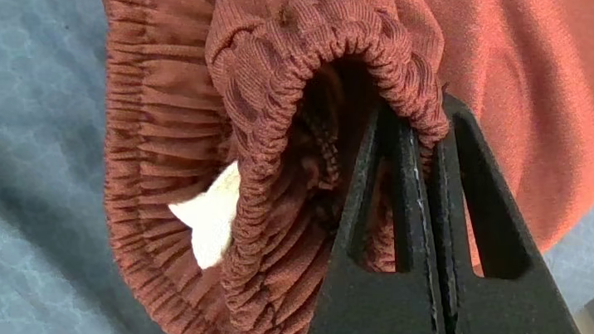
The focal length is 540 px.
(1) Is point (471, 132) nearer to the camera than point (65, 70), or the other way round? Reply in plain English.
Solution: That's point (471, 132).
(2) Is point (62, 85) nearer to the camera than point (246, 37), or the other way round? Reply in plain English.
Solution: That's point (246, 37).
(3) Is point (7, 269) nearer to the camera than point (515, 126), or the other way round? Reply in plain English.
Solution: That's point (515, 126).
